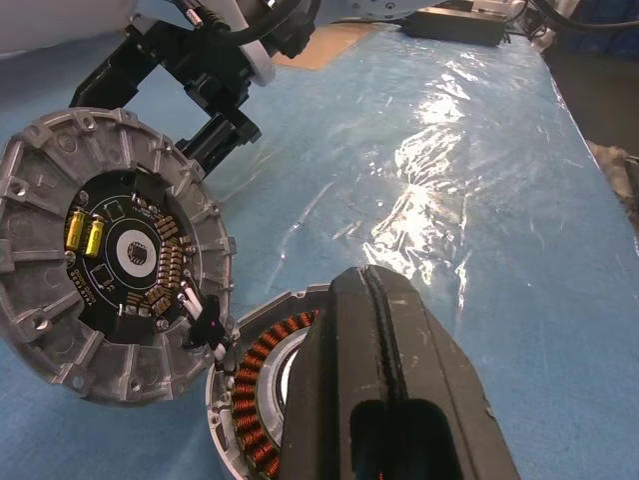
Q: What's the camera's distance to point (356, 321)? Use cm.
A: 7.3 centimetres
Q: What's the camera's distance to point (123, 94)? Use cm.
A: 22.8 centimetres
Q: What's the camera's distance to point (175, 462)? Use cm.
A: 14.3 centimetres
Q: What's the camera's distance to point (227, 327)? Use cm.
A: 15.1 centimetres
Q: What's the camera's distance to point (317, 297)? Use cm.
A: 17.3 centimetres
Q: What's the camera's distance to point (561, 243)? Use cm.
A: 26.5 centimetres
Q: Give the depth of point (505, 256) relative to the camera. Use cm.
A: 25.0 centimetres
